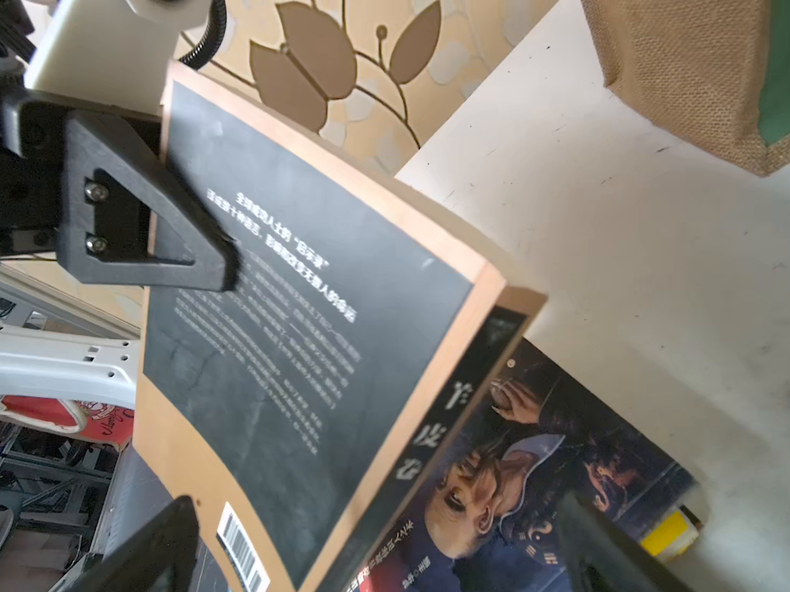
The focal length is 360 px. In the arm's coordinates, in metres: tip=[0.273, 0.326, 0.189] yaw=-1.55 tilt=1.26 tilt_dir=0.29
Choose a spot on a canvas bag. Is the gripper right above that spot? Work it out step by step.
Canvas bag: at (751, 76)
Where the gripper would land: (540, 571)
Error right in the image ≈ 0.184 m
Error up in the image ≈ 0.206 m
Image right, in the arm's axes = (cos(yaw), sin(yaw)) = (cos(-1.55), sin(-1.55)) = (0.021, -1.000)
Image up, in the arm's axes = (-sin(yaw), cos(yaw)) = (1.000, 0.021)
Move = error right × image right + error up × image up = 0.184 × (0.021, -1.000) + 0.206 × (1.000, 0.021) = (0.210, -0.180) m
Goal = tip + move = (0.273, 0.326) + (0.210, -0.180) = (0.483, 0.146) m
Length of the move = √(0.210² + (-0.180)²) = 0.277 m
Lined up (within 0.02 m)? 0.277 ≥ 0.02, so no
